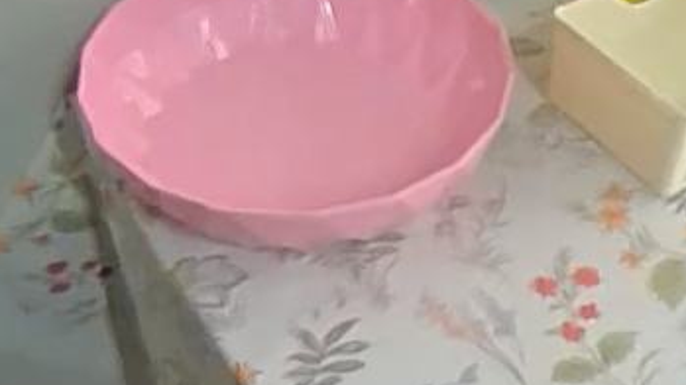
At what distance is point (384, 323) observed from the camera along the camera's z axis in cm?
57.3

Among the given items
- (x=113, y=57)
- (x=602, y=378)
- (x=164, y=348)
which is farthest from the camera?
(x=164, y=348)

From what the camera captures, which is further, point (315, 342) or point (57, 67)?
point (57, 67)

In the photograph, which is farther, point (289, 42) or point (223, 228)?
point (289, 42)

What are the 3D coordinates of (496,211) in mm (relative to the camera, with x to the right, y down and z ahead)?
(87, 11, 633)

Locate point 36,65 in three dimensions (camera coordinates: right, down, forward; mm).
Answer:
(-195, -81, 719)

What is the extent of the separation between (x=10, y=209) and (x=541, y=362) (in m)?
0.379

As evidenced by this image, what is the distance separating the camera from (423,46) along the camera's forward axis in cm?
71.7

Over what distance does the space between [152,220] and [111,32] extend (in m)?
0.112

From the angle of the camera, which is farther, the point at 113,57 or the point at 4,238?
the point at 4,238

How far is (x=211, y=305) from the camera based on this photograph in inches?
23.18

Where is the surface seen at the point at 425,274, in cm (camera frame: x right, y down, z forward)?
(4.4, 4.4, 59.7)

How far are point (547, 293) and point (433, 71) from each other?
0.194m

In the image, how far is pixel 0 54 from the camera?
2.328ft

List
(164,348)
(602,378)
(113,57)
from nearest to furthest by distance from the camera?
(602,378), (113,57), (164,348)

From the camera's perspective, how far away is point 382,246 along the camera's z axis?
607 millimetres

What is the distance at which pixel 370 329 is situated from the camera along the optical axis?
22.42 inches

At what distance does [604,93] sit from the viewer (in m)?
0.629

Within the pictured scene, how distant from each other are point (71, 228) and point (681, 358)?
0.416m

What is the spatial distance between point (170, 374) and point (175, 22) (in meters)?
0.227

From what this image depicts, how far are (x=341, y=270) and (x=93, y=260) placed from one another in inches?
11.08

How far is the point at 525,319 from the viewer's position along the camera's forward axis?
1.883ft

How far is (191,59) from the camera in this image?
0.728m
